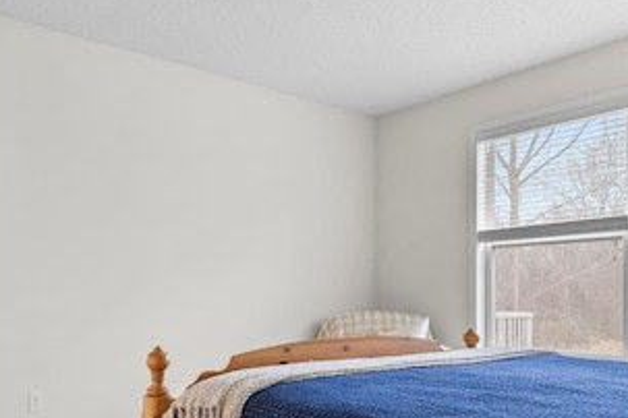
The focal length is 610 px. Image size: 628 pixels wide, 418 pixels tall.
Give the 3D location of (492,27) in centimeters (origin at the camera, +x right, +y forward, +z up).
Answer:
(94, 377, 97)

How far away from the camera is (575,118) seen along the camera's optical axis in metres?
4.19

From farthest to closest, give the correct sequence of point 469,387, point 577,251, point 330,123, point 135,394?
point 330,123 > point 577,251 > point 135,394 > point 469,387

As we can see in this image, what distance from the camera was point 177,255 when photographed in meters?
3.92

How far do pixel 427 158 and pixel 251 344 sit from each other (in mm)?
1970

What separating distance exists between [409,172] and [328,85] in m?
1.00

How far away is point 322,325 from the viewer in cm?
474

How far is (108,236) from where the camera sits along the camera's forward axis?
141 inches

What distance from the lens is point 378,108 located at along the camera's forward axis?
5.17m

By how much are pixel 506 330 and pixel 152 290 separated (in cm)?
248

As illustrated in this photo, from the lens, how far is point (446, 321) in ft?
15.2

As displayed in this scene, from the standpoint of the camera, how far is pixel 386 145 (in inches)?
208

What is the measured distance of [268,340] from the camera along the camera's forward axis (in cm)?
439

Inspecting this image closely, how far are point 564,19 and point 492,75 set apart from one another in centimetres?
83

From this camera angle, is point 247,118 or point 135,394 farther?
point 247,118

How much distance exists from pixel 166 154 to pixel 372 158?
6.48ft

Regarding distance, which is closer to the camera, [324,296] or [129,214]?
[129,214]

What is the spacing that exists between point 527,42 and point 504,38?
0.16 meters

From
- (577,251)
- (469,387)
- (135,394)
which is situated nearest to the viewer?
(469,387)

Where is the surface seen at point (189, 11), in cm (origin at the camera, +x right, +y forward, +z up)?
(-69, 339, 105)

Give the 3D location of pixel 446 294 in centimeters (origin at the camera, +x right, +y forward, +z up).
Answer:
(94, 467, -65)

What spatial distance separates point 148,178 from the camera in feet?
12.6

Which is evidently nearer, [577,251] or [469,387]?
[469,387]
